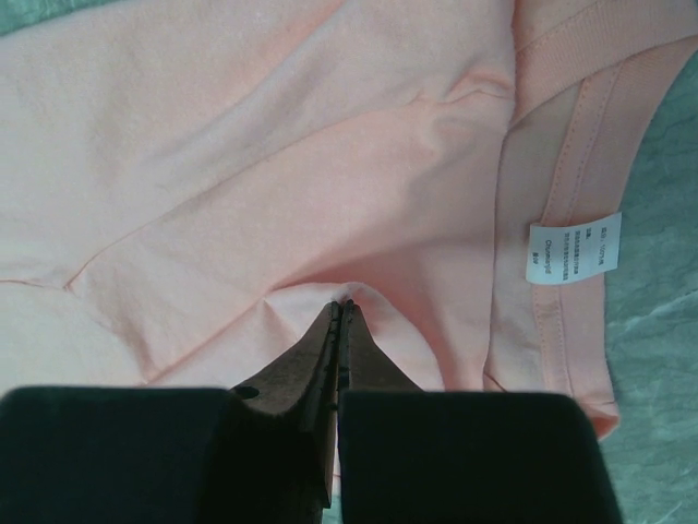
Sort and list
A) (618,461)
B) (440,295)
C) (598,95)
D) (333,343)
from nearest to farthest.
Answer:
(333,343), (598,95), (440,295), (618,461)

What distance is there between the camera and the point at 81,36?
169 mm

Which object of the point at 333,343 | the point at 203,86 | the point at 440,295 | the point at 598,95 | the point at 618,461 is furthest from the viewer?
the point at 618,461

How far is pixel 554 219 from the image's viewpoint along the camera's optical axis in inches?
6.64

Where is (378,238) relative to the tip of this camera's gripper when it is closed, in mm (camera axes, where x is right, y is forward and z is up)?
(14, 36, 28)

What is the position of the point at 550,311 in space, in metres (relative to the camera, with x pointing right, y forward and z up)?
(0.084, 0.187, -0.023)

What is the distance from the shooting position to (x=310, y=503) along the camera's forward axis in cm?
7.3

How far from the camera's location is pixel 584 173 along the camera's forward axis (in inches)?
6.27

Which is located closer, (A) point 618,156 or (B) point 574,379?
(A) point 618,156

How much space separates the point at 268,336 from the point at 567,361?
0.141m

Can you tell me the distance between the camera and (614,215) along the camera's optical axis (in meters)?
0.163

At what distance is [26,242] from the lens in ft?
0.728

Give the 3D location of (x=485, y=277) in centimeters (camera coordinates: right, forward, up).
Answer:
(5.5, 18.5, -0.8)

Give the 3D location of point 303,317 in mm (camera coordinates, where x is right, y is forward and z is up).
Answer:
(-25, 201, -27)

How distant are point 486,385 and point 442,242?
0.258 ft

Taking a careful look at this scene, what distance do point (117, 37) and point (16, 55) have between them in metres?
0.049

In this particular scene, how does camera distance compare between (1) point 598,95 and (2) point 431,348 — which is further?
(2) point 431,348

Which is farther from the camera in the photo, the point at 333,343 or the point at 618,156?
the point at 618,156

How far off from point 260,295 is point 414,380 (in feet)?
0.279

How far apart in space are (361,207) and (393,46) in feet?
0.209

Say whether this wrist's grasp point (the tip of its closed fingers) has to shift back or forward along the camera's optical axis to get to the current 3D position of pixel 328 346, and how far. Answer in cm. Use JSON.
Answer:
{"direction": "back", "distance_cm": 4.7}

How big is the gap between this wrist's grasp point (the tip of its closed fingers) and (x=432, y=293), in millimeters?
58

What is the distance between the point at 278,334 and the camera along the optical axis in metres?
0.209

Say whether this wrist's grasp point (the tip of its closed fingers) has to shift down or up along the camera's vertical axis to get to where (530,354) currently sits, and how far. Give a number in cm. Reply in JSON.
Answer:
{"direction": "down", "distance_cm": 2.5}

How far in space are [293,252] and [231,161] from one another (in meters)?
0.048

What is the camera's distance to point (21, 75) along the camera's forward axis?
181 mm

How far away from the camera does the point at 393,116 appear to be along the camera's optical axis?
0.162m
